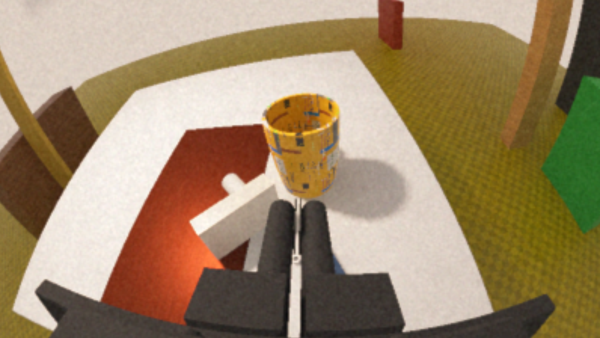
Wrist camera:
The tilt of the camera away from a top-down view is 46 deg.
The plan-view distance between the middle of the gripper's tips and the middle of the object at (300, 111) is 21.4 cm.
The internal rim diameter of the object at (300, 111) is 8.6 cm.
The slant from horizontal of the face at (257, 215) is 90 deg.
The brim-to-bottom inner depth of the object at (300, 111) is 11.0 cm.
